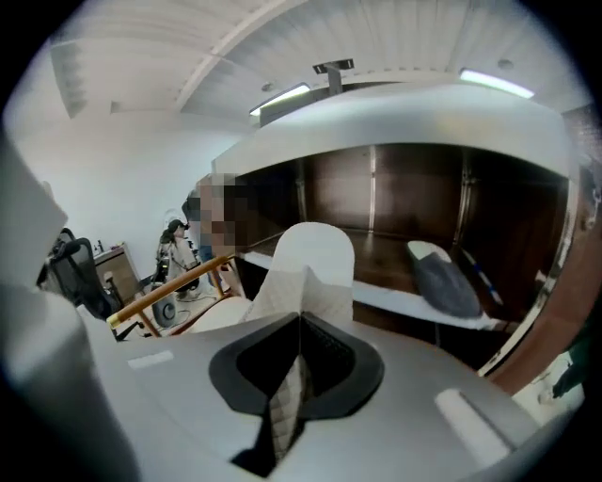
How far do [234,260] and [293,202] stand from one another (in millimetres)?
403

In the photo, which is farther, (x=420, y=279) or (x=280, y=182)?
(x=280, y=182)

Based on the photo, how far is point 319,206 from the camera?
27.07 inches

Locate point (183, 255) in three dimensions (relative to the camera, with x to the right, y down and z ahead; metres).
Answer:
(-1.239, 0.148, 1.234)

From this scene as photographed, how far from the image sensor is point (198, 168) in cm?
196.7

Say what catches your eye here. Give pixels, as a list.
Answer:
- grey slipper [442, 279]

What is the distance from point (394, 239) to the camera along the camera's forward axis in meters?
0.449

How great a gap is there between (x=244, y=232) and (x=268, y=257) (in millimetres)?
159

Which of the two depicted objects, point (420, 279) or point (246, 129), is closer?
point (420, 279)

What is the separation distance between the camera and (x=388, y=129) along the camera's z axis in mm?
127

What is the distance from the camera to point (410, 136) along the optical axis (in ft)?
0.380

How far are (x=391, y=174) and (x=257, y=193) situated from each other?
0.514 m

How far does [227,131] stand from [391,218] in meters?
3.302

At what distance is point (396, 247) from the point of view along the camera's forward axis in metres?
0.391

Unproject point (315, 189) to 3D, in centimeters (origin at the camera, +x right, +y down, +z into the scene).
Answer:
(6.5, -25.3, 67.1)

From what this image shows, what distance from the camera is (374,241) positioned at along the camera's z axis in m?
0.450

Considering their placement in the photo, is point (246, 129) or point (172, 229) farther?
point (246, 129)

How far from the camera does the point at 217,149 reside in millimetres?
2172
